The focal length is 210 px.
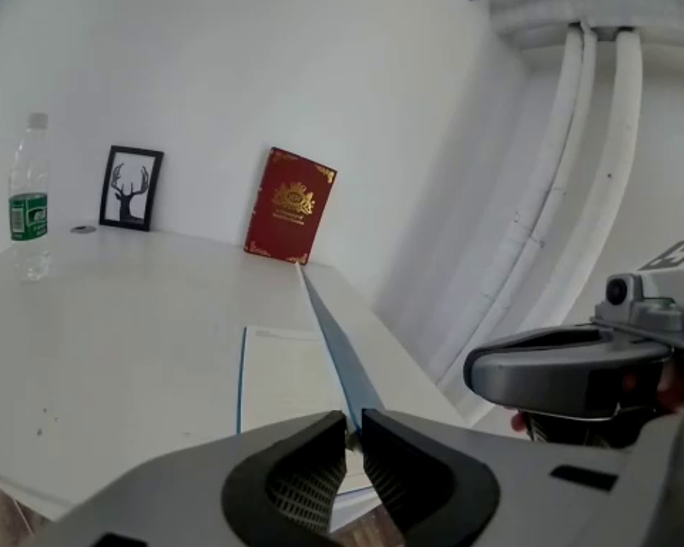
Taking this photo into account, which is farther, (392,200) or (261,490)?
(392,200)

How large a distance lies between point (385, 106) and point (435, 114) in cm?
18.8

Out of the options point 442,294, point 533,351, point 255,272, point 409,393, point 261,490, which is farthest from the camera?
point 442,294

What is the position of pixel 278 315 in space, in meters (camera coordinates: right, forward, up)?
(-0.100, 0.327, -0.065)

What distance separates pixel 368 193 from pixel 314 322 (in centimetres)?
46.1

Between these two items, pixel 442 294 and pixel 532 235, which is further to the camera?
pixel 442 294

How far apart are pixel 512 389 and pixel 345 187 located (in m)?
0.62

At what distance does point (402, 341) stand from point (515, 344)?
0.92 metres

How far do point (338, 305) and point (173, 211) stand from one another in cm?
49.0

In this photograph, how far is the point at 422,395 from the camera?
25.7 centimetres

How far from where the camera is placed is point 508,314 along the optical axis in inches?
19.45

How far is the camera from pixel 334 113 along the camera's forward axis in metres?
0.52

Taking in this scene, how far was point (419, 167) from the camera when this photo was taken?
660mm

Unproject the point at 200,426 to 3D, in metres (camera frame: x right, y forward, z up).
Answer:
(-0.115, 0.129, -0.119)

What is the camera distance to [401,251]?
2.505ft

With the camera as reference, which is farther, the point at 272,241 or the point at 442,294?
the point at 442,294

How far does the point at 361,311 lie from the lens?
17.70 inches

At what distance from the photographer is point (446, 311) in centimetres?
88.3

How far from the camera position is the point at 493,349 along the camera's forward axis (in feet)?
0.29

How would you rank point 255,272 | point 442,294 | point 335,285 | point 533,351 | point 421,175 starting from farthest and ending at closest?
point 442,294
point 421,175
point 335,285
point 255,272
point 533,351

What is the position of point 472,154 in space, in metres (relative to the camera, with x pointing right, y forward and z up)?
(0.486, 0.699, 0.464)

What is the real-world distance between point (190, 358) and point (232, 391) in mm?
61

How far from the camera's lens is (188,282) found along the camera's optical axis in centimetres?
31.6
